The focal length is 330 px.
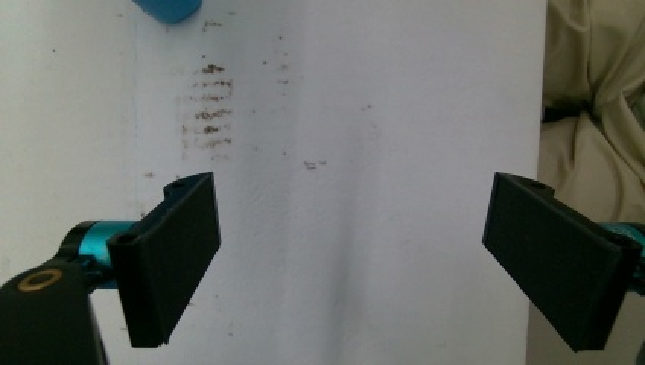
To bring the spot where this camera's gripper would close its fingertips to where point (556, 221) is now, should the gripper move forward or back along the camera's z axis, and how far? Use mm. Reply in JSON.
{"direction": "back", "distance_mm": 38}

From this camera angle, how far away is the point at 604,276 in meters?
0.064

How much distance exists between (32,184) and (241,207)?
0.564 ft

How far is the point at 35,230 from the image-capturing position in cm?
26.4

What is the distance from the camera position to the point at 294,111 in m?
0.245

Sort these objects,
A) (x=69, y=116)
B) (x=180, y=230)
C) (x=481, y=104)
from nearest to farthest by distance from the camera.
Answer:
(x=180, y=230)
(x=481, y=104)
(x=69, y=116)

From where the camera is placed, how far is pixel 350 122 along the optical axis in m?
0.242

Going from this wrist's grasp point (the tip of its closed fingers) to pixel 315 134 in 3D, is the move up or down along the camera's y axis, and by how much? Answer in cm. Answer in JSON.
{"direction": "up", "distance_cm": 4.3}

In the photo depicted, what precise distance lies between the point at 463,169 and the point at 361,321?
13.6 centimetres

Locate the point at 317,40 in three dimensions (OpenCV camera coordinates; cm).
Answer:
(-0.4, -10.4, 24.1)

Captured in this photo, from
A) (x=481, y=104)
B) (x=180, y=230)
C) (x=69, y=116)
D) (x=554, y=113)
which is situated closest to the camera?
(x=180, y=230)

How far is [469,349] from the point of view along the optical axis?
0.800 ft

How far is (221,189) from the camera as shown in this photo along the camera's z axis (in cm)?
25.2

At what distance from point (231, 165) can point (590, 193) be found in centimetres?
35.5

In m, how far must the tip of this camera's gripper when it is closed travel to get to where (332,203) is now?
0.133

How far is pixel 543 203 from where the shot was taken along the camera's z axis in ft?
0.263

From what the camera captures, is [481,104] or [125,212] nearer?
[481,104]

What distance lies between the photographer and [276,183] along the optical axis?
0.815ft

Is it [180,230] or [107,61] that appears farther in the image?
[107,61]

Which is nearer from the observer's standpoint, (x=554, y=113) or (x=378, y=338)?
(x=378, y=338)

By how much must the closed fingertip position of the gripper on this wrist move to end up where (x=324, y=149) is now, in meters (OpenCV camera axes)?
(-0.008, -0.032, 0.131)

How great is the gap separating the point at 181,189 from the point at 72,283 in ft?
0.115

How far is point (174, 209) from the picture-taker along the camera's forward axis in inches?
3.13

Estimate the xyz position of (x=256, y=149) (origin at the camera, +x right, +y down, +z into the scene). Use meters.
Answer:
(-0.050, -0.025, 0.248)

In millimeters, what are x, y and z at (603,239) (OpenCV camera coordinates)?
(56, 11, 65)

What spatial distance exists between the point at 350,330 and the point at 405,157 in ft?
0.448

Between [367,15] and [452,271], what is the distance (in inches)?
7.74
